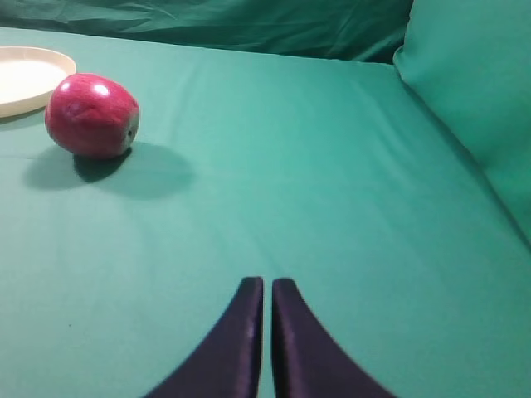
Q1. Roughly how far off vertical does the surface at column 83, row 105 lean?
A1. Approximately 44 deg.

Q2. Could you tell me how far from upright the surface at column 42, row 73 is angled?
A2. Approximately 87 deg.

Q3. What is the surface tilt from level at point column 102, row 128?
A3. Approximately 79 deg.

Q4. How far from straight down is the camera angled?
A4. Approximately 51 deg.

